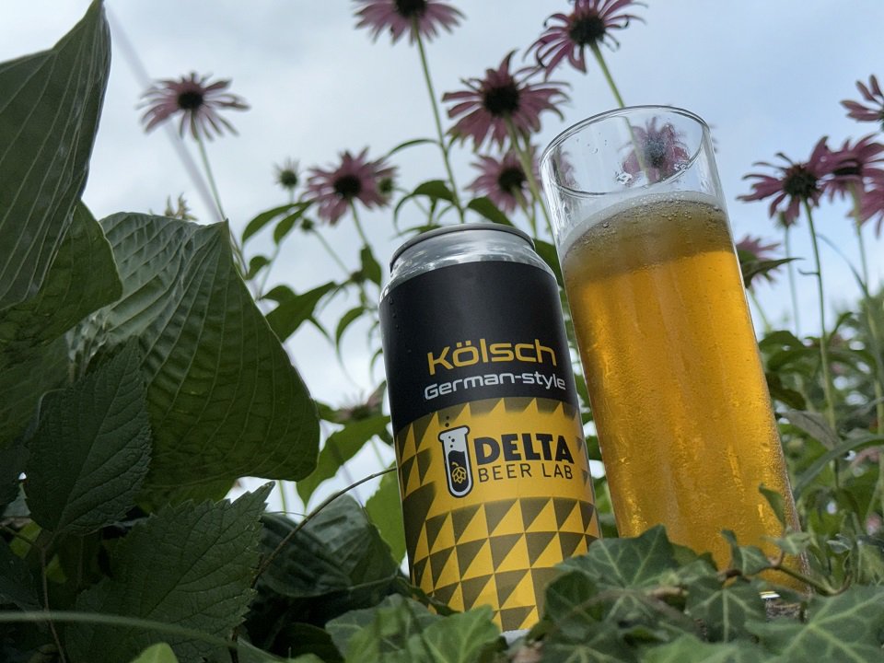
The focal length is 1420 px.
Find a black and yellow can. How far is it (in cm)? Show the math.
Position in the image: (485, 419)
Opposite edges: (460, 226), (510, 629)
Apparent size = sqrt((510 - 460)^2 + (629 - 226)^2) = 406 px
Actual size ≈ 14.8 cm
Depth = focal length * actual size / apparent size = 1420 * 14.8 / 406 = 51.8 cm
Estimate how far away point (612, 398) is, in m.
0.554
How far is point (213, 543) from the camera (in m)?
0.463
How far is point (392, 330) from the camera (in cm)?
54.5
